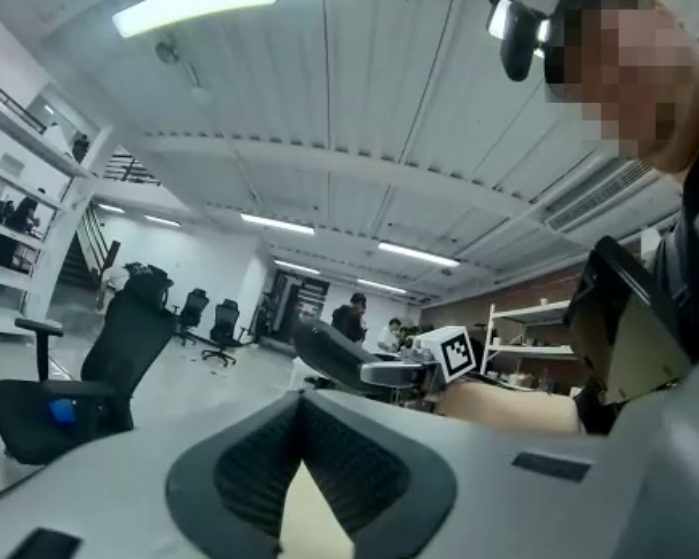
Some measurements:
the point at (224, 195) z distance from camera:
3.7 m
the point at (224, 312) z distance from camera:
4.1 m
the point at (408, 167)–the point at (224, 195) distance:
3.1 m
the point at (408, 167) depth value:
2.4 m
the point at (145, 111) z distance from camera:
1.8 m
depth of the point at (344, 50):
1.3 m
